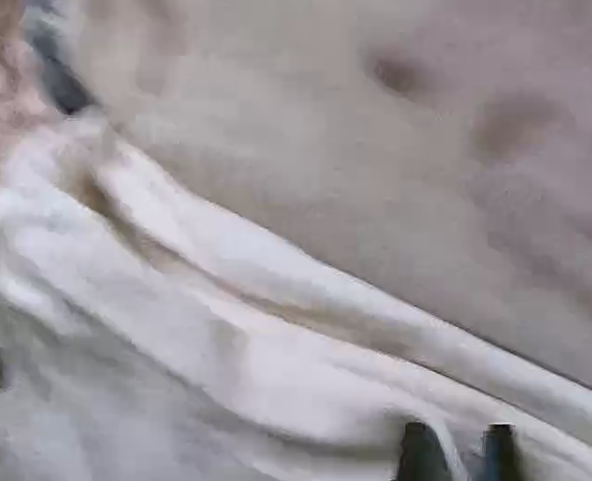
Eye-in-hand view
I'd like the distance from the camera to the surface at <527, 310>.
That's 105mm.

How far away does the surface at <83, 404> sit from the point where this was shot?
Roughly 174mm.

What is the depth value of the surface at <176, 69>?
Around 145mm.

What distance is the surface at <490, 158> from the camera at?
It's roughly 105mm from the lens.

